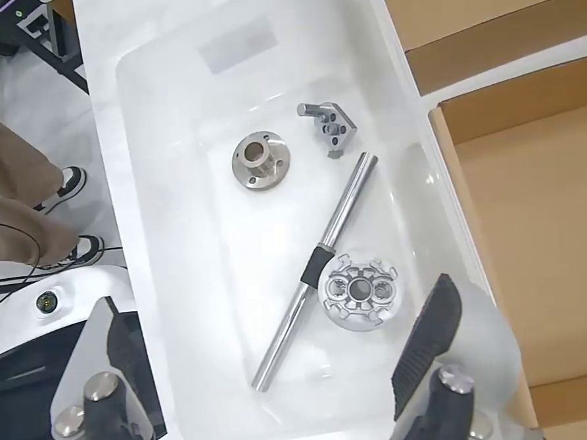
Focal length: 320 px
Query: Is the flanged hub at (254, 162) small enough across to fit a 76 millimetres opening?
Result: yes
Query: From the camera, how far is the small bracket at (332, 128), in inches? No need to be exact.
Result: 11 inches
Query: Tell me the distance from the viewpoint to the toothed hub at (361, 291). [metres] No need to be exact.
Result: 0.23 metres
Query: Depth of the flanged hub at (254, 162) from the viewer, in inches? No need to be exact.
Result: 12 inches
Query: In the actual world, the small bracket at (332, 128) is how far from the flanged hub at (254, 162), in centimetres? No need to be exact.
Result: 8 centimetres
